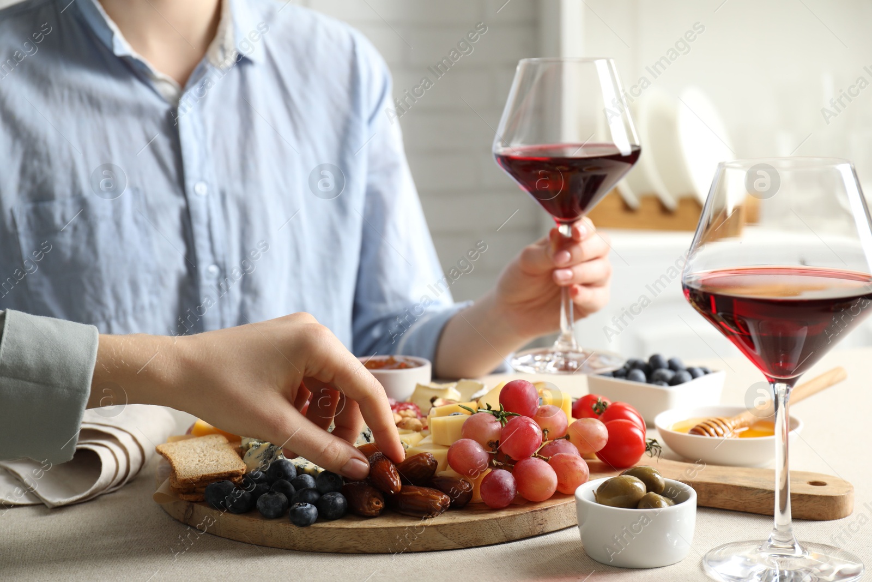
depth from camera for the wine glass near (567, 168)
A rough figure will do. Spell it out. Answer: Ninety-six centimetres
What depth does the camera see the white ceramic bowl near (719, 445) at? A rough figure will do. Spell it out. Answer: Eighty-four centimetres
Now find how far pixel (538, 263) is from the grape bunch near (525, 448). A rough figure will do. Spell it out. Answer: Thirty-three centimetres
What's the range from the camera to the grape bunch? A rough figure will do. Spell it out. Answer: Seventy-seven centimetres
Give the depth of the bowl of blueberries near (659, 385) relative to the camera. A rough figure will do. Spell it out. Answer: Ninety-five centimetres
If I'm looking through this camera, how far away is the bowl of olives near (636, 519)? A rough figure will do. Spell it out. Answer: Seventy-one centimetres
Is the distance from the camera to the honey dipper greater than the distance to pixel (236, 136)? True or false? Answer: False
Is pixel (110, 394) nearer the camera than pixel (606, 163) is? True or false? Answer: True
